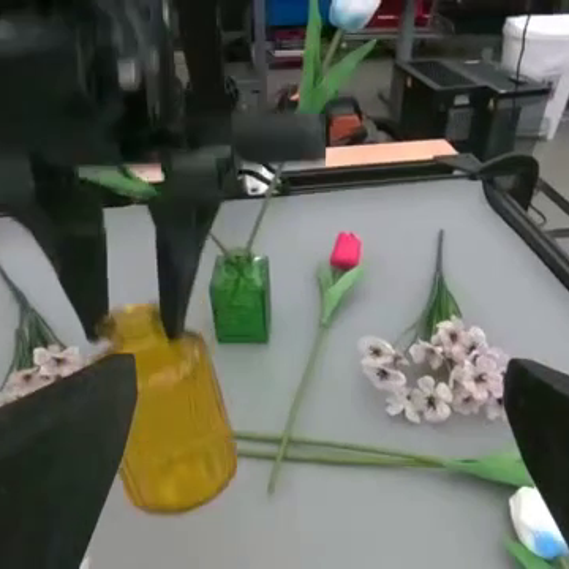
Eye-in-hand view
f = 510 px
Looking from the camera, on which side of the big green leaf at pixel [332, 294] would you fail to find the green vase at pixel [241, 285], left or right?
A) left B) right
Answer:
B) right
To stop the green vase at pixel [241, 285] from being pushed sideways into the big green leaf at pixel [332, 294], which side of the green vase at pixel [241, 285] should a stopper go on, left or right, as the camera sees it?
A) left B) right
Answer:
B) right
